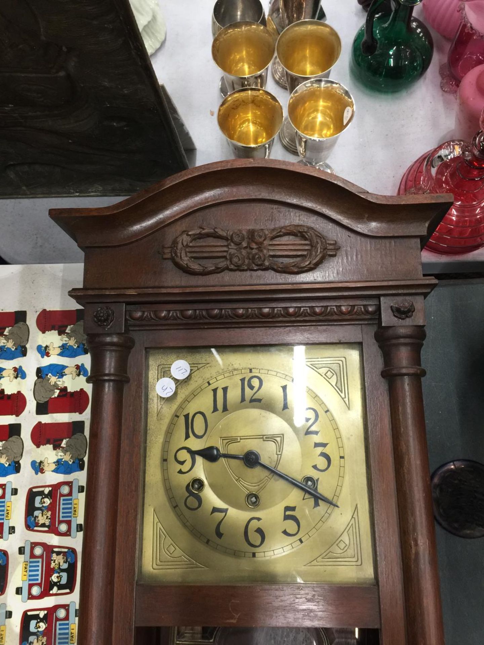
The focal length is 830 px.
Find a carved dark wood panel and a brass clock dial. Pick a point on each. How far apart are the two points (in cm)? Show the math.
Carved dark wood panel: pixel (252, 315), depth ≈ 74.2 cm
Brass clock dial: pixel (248, 490), depth ≈ 72.5 cm
Offset across the image ≈ 15.3 cm
Depth offset = 74.2 − 72.5 = 1.7 cm
Distance = √(offset across the image² + depth offset²) = √(15.3² + 1.7²) = 15.4 cm
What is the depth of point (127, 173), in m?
0.92
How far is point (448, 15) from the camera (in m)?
0.98
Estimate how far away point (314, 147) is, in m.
0.84
